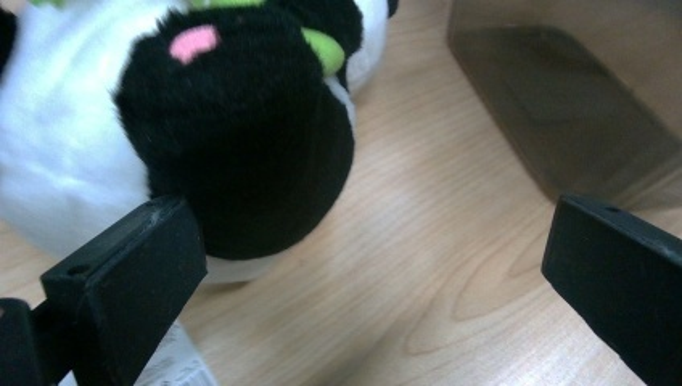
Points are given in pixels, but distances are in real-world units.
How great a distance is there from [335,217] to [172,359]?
0.098 meters

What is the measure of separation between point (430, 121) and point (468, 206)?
6.9cm

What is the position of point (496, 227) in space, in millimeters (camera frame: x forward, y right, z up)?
(191, 85, -19)

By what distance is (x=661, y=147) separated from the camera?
144mm

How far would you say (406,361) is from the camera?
150 mm

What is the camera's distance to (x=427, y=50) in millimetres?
285

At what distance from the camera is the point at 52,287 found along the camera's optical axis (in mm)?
53

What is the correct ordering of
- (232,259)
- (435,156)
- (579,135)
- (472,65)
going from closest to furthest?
1. (232,259)
2. (579,135)
3. (435,156)
4. (472,65)

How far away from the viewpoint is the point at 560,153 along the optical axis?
0.633ft

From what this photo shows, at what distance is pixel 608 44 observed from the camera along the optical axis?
6.05 inches

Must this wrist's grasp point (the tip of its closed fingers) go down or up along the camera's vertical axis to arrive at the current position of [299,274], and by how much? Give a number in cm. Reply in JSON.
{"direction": "down", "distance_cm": 3.2}

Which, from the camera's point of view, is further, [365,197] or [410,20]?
[410,20]

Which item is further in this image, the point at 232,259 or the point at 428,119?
the point at 428,119

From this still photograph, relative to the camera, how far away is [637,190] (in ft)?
0.534

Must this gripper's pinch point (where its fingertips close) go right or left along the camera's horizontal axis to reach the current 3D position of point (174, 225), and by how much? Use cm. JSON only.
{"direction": "left", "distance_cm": 4.5}

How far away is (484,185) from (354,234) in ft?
0.281

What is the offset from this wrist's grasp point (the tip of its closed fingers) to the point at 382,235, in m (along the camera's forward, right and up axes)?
(0.070, 0.012, -0.015)

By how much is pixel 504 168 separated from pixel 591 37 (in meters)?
0.080

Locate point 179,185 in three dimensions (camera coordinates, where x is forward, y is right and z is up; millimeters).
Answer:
(79, -37, 2)

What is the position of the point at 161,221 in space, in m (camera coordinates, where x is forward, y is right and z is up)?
(0.071, -0.037, -0.006)

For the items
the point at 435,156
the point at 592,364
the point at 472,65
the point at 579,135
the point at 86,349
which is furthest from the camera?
the point at 472,65

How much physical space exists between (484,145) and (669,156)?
0.309 feet

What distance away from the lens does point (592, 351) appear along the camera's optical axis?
0.511 feet

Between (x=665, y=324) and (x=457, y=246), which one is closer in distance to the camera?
(x=665, y=324)

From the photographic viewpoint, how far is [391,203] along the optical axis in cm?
19.5

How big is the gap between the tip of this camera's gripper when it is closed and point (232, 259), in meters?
0.050

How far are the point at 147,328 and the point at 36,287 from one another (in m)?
0.140
